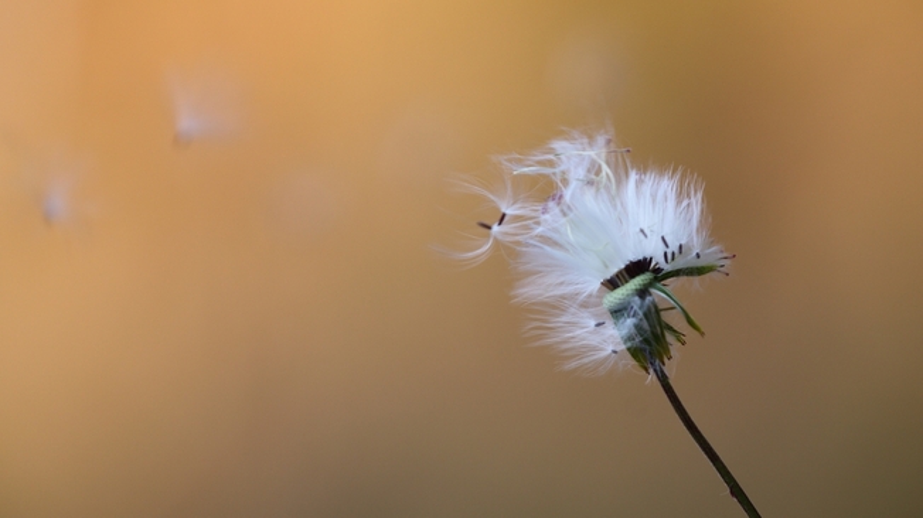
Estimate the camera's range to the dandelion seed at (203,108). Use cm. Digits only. 9.8
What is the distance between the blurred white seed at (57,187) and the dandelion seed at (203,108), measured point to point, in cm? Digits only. 2.1
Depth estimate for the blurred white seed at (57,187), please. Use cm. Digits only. 9.7
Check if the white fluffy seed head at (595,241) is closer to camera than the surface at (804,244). Yes
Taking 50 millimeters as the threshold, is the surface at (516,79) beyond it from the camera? Yes
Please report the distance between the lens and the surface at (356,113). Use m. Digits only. 0.096
